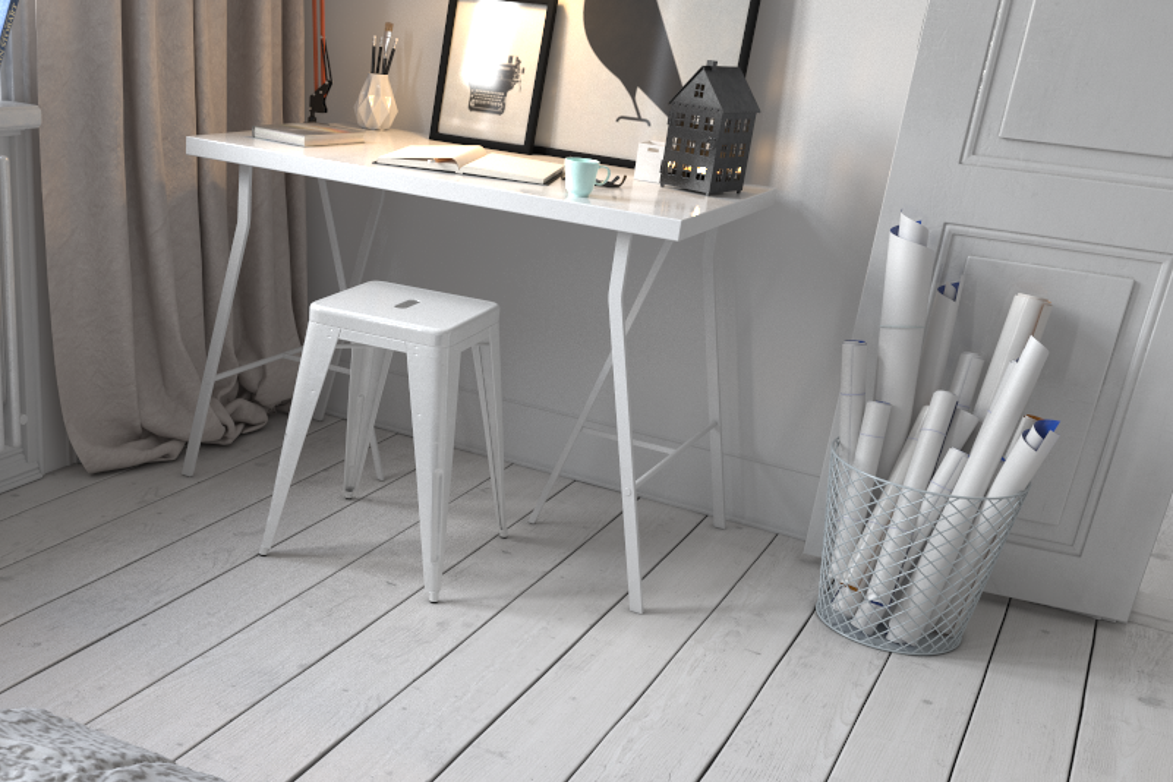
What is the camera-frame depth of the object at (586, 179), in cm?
242.0
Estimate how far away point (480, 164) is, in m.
2.63
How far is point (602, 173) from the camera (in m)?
2.55
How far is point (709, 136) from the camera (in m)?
2.53
